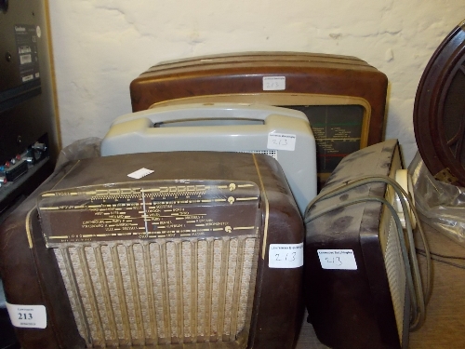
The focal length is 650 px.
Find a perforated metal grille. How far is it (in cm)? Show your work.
Location: (395, 275)
Opposite edges: (391, 216), (401, 342)
Apparent span = √((401 - 391)² + (342 - 216)²) = 126 px
Real span ≈ 15.8 cm
Depth = focal length · real span / apparent span = 650 · 15.8 / 126 = 81.5 cm
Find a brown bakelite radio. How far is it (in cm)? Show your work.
Location: (281, 84)
Opposite edges: (143, 73), (383, 110)
Apparent span = √((383 - 143)² + (110 - 73)²) = 243 px
Real span ≈ 37.1 cm
Depth = focal length · real span / apparent span = 650 · 37.1 / 243 = 99.2 cm
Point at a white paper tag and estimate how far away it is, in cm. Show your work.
Location: (27, 315)
Opposite edges: (8, 312), (46, 319)
Apparent span = √((46 - 8)² + (319 - 312)²) = 39 px
Real span ≈ 4.1 cm
Depth = focal length · real span / apparent span = 650 · 4.1 / 39 = 68.3 cm
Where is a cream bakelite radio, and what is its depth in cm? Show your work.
Location: (223, 137)
Opposite edges: (113, 122), (314, 148)
Apparent span = √((314 - 113)² + (148 - 122)²) = 203 px
Real span ≈ 26.7 cm
Depth = focal length · real span / apparent span = 650 · 26.7 / 203 = 85.5 cm
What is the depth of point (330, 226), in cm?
78.3
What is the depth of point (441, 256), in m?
1.05
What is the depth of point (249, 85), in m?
0.99
